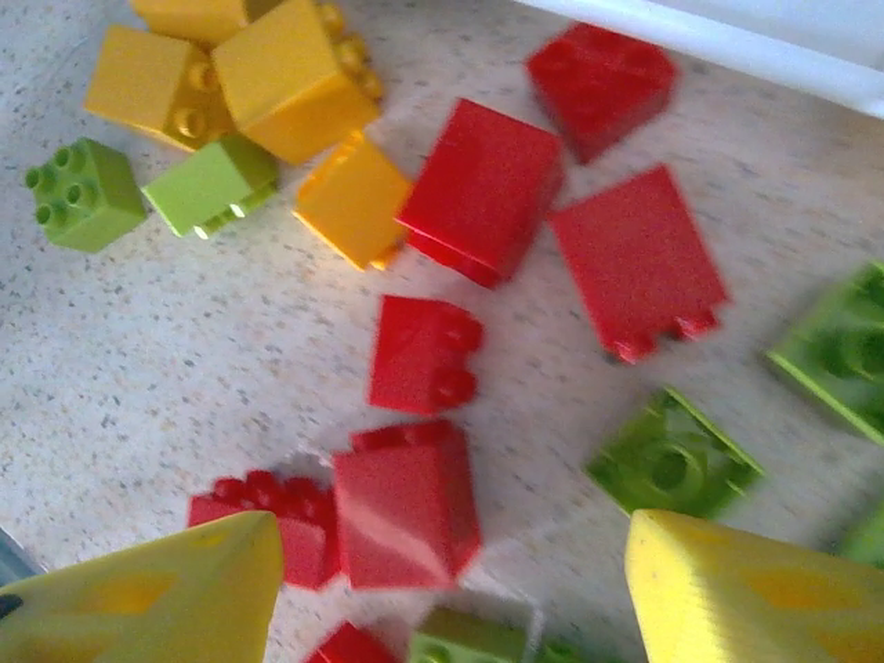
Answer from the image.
### Sweeping across the image from its right edge, which of the lime brick near (87, 199) or the red lego near (640, 263) would the gripper draw level with first?
The red lego

### Which side of the red lego near (640, 263), left or right, should a spoon go if it must sit between the red lego near (640, 263) and the lime brick near (87, 199) in the picture?
Left

### If an editor dragged the two together until they overlapped, respecting occlusion by depth, which of the lime brick near (87, 199) or the red lego near (640, 263) would stay fully visible?
The red lego

### Is the white container near (818, 47) closer to the image's left edge than to its right edge?
No

